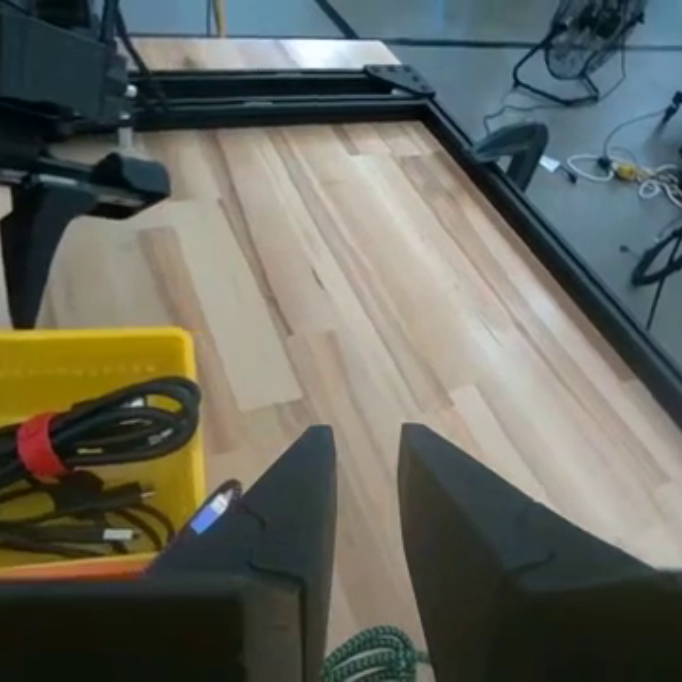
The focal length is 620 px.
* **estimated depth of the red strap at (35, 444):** 25.6 centimeters
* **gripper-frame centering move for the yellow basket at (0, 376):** Left: 16.7 centimeters and down: 6.6 centimeters
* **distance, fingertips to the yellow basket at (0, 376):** 25.6 centimeters
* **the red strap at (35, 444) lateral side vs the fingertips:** Left
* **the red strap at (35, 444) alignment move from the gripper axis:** Left: 12.8 centimeters and down: 7.3 centimeters
